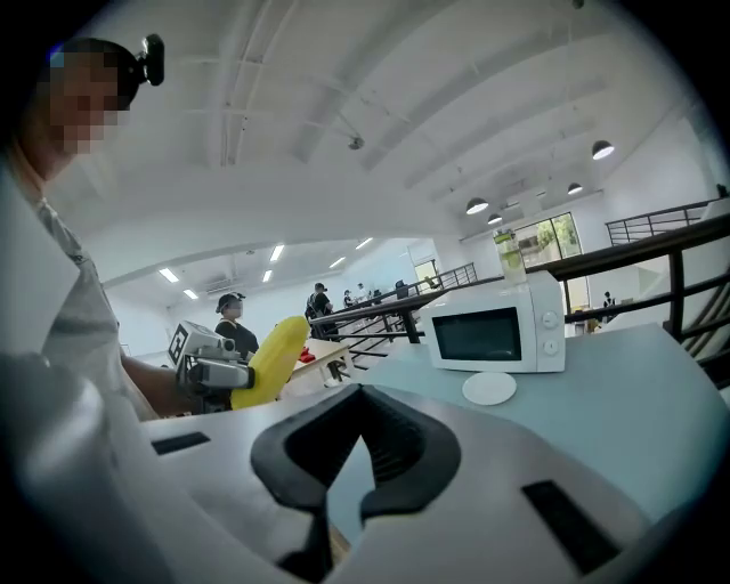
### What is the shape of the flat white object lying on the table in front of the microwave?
The flat white object is round.

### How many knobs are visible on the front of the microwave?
Two knobs

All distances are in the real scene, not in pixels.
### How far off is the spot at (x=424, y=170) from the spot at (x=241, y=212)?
The distance is about 4.03 m.

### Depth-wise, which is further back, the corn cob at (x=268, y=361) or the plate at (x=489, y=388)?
The plate is further away.

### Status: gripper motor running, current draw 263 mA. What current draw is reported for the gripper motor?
263 mA

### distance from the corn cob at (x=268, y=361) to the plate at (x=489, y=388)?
Around 0.53 m, point to point.

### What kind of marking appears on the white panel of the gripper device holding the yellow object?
A black-and-white square marker pattern

